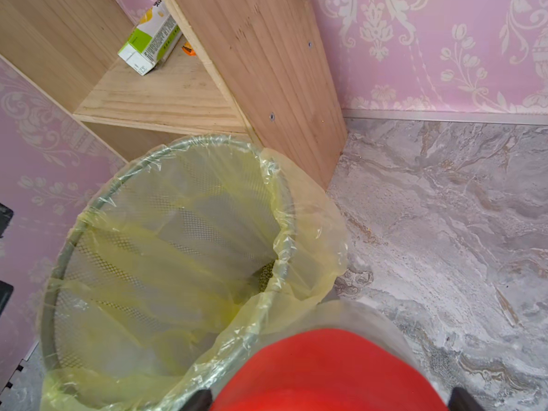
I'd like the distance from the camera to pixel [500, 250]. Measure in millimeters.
399 mm
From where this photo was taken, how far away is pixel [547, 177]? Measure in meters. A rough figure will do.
0.42 m
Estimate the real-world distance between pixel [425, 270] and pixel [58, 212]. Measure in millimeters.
763 mm
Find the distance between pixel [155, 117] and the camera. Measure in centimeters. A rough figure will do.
50 cm
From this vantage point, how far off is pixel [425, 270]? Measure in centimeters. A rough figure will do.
43 cm
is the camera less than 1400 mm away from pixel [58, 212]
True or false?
true
